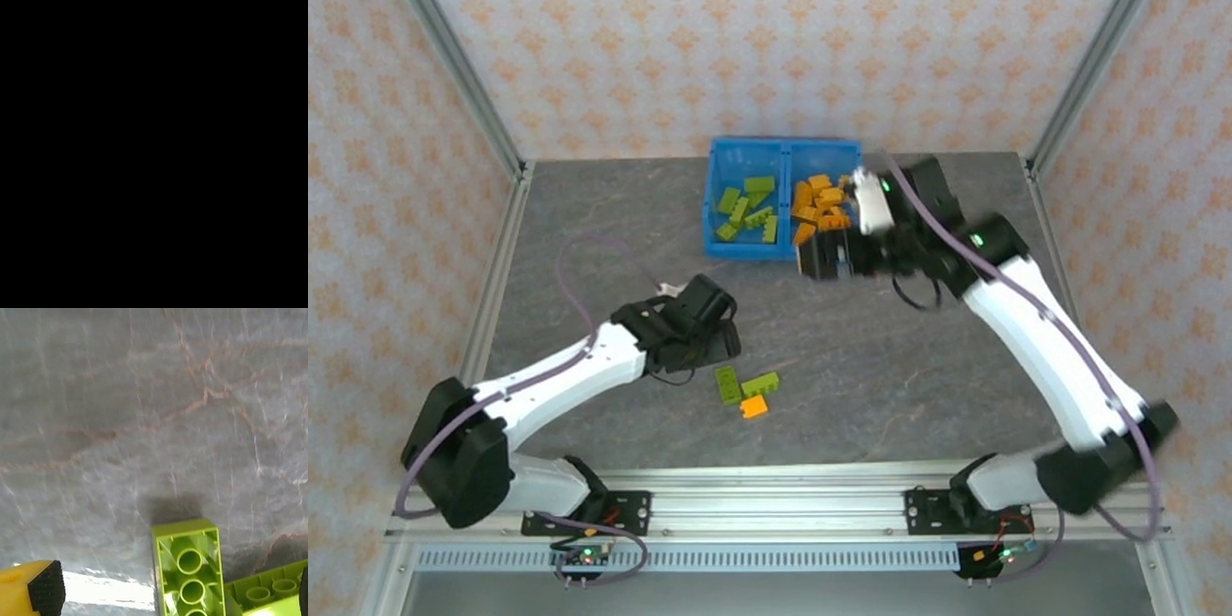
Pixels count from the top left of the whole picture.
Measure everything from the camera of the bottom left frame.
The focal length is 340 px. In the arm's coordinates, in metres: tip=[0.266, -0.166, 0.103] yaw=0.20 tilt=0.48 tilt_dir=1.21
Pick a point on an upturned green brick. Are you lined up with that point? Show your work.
Upturned green brick: pixel (190, 586)
Going straight down, the gripper lands at: (138, 507)
Error right in the image ≈ 0.025 m
Error up in the image ≈ -0.040 m
Image right, in the arm's axes = (cos(yaw), sin(yaw)) = (cos(0.20), sin(0.20)) = (0.980, 0.199)
Image up, in the arm's axes = (-sin(yaw), cos(yaw)) = (-0.199, 0.980)
Move = error right · image right + error up · image up = 0.025 · (0.980, 0.199) + (-0.040) · (-0.199, 0.980) = (0.032, -0.034) m
New position = tip + move = (0.266, -0.166) + (0.032, -0.034) = (0.298, -0.200) m
Distance to move = √(0.032² + (-0.034)²) = 0.047 m
Lined up (within 0.02 m)? 0.047 ≥ 0.02, so no
